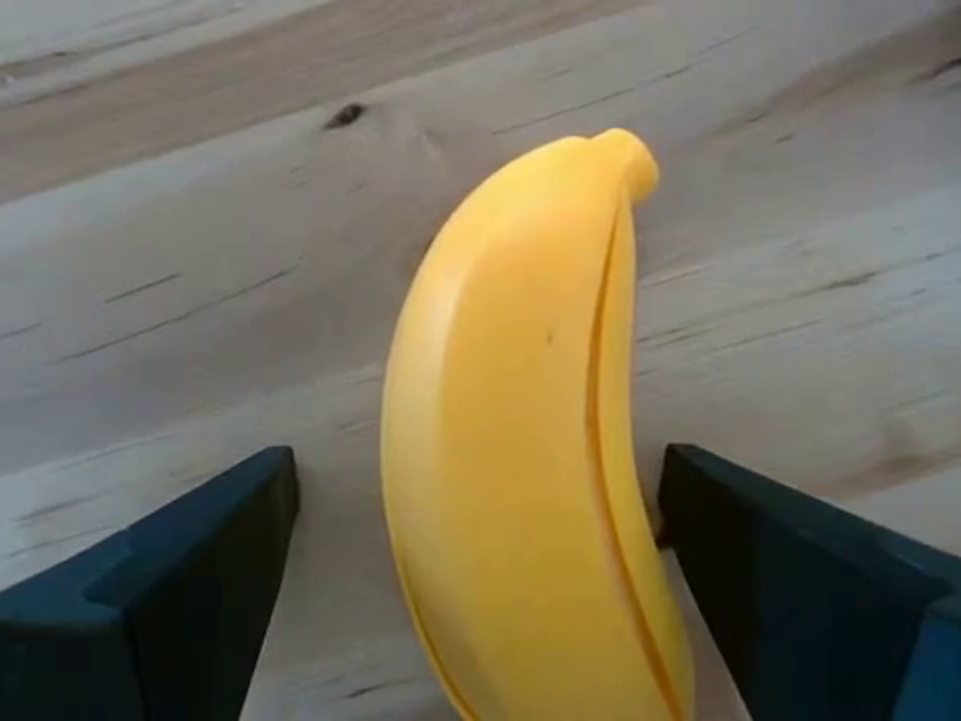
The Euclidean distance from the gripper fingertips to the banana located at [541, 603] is 2.8 centimeters.
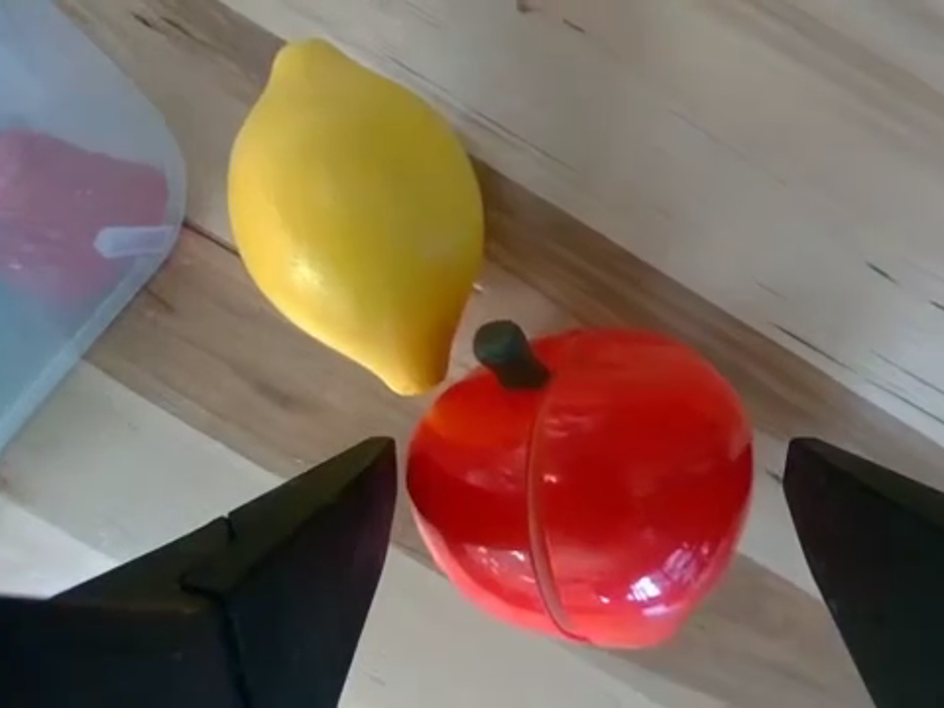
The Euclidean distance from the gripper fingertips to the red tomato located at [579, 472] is 1.8 centimeters.
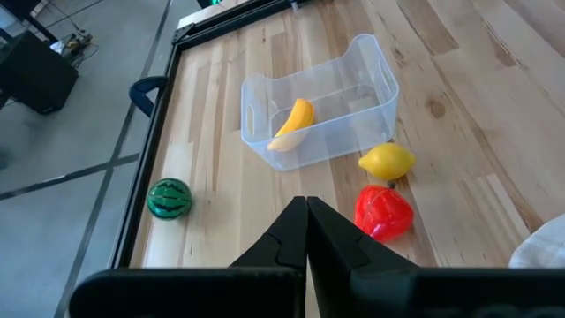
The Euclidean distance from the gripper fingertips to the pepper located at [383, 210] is 20.7 centimeters.
